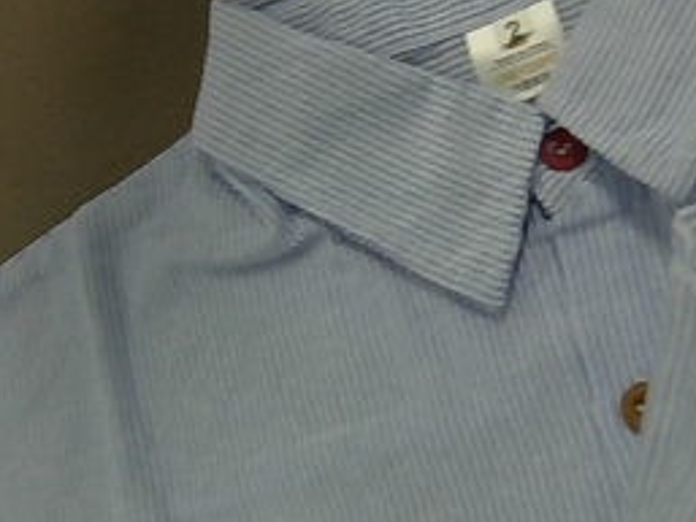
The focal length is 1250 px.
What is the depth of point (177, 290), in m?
0.36
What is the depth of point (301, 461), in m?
0.34
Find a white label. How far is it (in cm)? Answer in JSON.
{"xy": [518, 50], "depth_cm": 33.8}
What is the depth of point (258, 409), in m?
0.34
